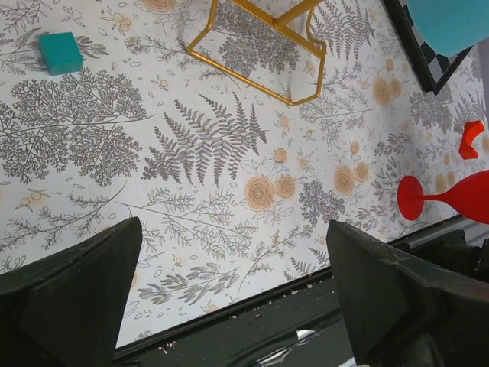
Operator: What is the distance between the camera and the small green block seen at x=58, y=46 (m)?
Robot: 0.261 meters from the camera.
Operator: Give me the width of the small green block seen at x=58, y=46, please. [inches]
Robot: Roughly 1.1 inches.
